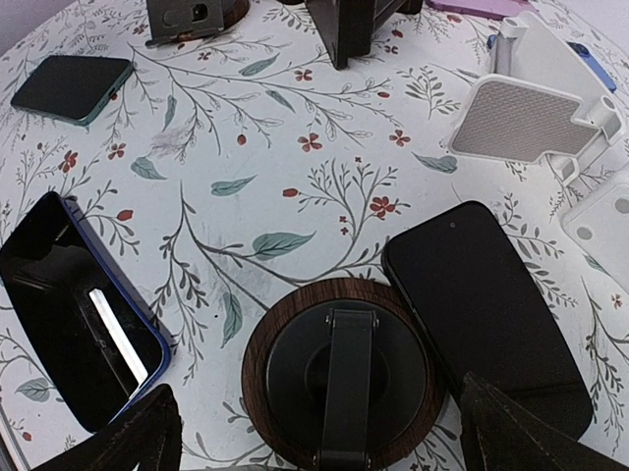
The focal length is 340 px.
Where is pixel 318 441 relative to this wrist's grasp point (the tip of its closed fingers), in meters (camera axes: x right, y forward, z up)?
(0.000, 0.029, -0.035)

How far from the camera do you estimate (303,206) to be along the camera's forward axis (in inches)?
6.97

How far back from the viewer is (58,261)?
0.158m

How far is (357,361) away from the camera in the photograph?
119mm

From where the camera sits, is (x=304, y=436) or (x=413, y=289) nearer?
(x=304, y=436)

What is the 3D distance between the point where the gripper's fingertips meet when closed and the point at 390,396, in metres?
0.048

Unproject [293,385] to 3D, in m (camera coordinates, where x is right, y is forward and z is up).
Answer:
(-0.009, 0.132, -0.064)

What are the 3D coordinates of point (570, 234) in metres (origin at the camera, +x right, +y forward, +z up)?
(0.155, 0.163, 0.000)

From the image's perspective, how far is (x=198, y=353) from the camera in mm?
148

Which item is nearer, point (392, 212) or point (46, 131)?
point (392, 212)

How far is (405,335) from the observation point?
138mm

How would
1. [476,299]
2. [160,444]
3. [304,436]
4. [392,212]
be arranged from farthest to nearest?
[392,212]
[476,299]
[304,436]
[160,444]

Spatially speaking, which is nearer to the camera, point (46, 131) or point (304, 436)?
point (304, 436)

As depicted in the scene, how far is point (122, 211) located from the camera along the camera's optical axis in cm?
17.9

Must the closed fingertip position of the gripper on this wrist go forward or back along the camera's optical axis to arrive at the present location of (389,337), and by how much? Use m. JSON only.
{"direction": "forward", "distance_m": 0.044}

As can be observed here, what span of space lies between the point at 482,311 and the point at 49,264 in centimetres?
24.1

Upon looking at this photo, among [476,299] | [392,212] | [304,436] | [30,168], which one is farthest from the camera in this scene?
[30,168]

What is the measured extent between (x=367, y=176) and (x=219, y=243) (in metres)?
0.088

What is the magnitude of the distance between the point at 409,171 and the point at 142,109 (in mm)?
190

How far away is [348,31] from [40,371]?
0.283 m

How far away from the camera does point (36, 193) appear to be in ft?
0.612

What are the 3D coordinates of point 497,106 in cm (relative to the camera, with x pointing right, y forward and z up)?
(9.4, 14.7, 6.6)

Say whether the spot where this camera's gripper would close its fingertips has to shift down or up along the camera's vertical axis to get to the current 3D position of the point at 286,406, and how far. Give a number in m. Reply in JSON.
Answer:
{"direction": "down", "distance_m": 0.021}

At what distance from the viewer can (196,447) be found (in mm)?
129

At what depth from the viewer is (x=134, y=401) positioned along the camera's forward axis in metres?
0.131

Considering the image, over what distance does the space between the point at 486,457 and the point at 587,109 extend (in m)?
0.193

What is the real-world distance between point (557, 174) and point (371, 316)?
170 mm
